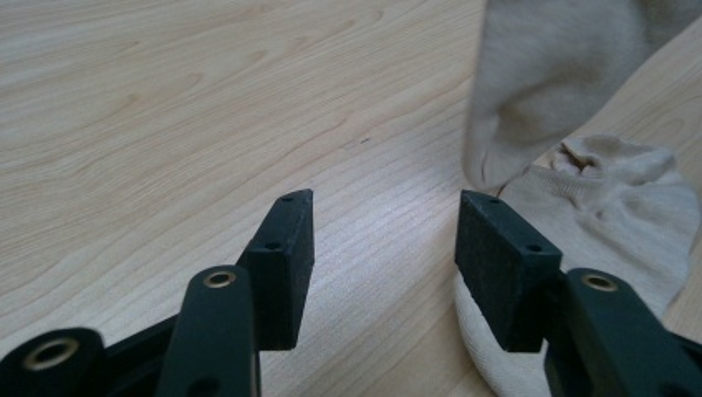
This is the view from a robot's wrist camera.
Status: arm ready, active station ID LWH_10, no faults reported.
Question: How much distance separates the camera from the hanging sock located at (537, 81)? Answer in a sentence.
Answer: From where the picture was taken, the hanging sock located at (537, 81) is about 5.7 in away.

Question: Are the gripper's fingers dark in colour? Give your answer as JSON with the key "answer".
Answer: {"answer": "yes"}

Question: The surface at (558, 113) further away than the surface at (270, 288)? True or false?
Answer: true

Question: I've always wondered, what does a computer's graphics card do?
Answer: A graphics card processes and produces the images that a computer shows on its screen.

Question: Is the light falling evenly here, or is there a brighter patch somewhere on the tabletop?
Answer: There is a brighter, shiny patch on the tabletop between the two gripper fingers.

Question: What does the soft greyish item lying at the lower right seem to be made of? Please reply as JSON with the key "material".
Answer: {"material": "knitted fabric"}

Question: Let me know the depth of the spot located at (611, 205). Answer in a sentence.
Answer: The distance from the camera to the spot located at (611, 205) comes out to 7.4 in.

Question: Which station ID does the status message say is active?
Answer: The active station ID is LWH_10.

